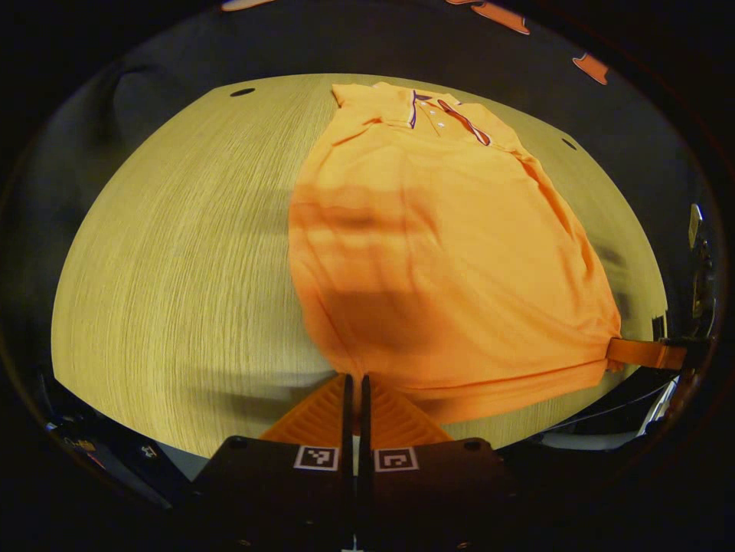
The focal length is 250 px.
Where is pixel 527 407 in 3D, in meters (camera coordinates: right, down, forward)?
(0.137, 0.123, 0.144)

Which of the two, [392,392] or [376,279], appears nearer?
[392,392]

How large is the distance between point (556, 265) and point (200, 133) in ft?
1.579

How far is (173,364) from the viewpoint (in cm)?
12.8

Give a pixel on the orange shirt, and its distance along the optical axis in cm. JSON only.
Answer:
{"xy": [433, 245], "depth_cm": 17.3}

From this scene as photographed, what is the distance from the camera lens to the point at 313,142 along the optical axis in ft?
0.752

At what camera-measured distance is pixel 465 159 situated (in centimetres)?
22.8

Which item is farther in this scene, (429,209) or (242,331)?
(429,209)

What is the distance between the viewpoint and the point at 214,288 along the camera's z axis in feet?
0.508

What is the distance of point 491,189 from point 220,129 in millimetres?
364

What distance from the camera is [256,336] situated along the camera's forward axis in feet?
0.485

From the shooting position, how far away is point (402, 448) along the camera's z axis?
65 mm

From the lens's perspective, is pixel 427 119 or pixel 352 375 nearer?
pixel 352 375

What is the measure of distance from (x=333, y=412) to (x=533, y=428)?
0.192 meters

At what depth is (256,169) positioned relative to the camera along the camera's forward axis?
0.205m

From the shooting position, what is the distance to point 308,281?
0.518 ft

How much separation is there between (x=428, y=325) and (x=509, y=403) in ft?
0.338

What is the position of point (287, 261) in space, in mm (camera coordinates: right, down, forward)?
(-58, -13, 170)
